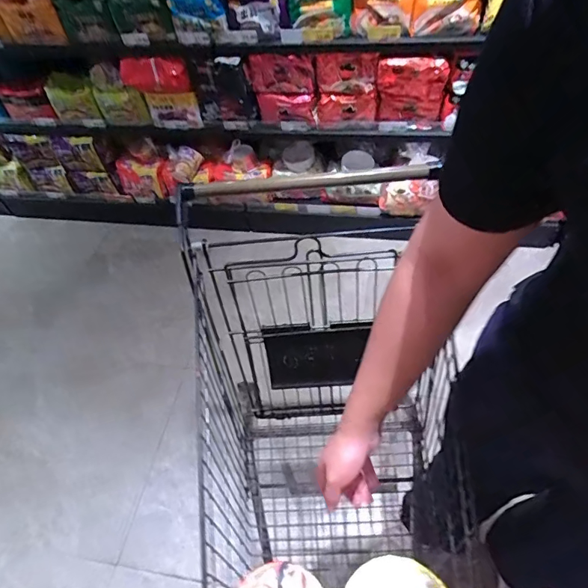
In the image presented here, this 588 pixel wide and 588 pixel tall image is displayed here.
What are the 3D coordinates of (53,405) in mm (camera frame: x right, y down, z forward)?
(-766, 354, 1421)

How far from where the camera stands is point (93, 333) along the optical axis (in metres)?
1.581

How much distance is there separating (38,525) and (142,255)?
38.38 inches

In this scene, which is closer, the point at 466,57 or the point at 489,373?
the point at 489,373

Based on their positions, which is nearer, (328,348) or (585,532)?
(585,532)

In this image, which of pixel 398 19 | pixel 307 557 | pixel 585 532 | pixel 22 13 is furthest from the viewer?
pixel 22 13

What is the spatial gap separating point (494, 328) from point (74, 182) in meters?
1.668

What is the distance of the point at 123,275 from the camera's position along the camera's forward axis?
172.9 centimetres

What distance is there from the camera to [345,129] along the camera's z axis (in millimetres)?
1443

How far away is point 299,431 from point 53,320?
110.2cm

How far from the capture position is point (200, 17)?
1246 mm

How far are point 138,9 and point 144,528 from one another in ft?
4.731

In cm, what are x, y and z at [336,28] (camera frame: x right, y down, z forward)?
(11.4, -71.8, 120.6)

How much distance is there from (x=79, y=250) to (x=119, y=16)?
0.861 metres

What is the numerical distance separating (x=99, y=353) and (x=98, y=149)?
0.731 meters

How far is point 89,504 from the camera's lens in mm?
1231

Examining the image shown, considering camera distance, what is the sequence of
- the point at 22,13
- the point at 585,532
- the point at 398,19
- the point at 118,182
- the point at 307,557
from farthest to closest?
the point at 118,182, the point at 22,13, the point at 398,19, the point at 307,557, the point at 585,532

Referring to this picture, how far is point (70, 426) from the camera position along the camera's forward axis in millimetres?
1372

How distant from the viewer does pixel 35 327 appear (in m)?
1.586

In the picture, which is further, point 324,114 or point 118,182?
point 118,182

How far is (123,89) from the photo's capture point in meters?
1.461

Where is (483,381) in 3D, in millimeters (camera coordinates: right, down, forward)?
(248, 115, 585)

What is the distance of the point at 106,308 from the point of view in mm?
1645
